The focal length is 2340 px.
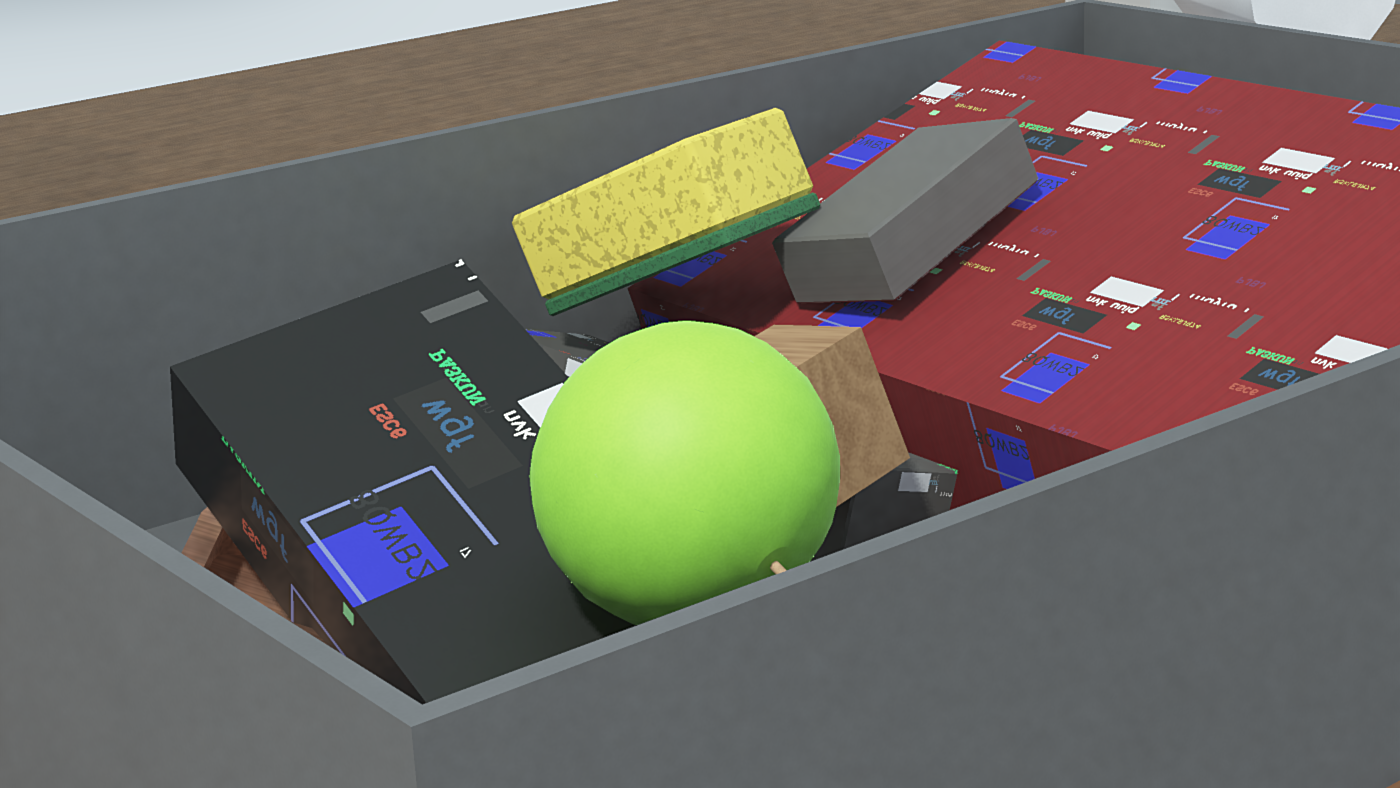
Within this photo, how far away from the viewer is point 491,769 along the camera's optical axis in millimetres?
423

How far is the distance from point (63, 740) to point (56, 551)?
0.055 m

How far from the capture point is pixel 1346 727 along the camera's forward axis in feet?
1.950

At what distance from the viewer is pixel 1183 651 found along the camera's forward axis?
544 millimetres

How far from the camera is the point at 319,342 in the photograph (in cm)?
64.6

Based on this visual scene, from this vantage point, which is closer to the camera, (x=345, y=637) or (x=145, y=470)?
(x=345, y=637)

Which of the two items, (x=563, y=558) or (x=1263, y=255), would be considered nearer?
(x=563, y=558)

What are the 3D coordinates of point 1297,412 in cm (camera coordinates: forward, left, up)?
(55.0, -14.0, -0.4)

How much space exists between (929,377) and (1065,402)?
0.053m

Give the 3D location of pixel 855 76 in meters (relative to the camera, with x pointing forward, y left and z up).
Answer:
(0.970, -0.064, 0.132)

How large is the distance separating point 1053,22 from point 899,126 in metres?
0.152

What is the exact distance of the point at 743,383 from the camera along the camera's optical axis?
545 mm

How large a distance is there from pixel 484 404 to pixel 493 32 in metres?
5.458

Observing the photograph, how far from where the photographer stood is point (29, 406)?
2.545 feet

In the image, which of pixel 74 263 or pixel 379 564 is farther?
pixel 74 263

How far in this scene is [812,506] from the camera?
552 mm

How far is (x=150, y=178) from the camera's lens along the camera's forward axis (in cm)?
464.8
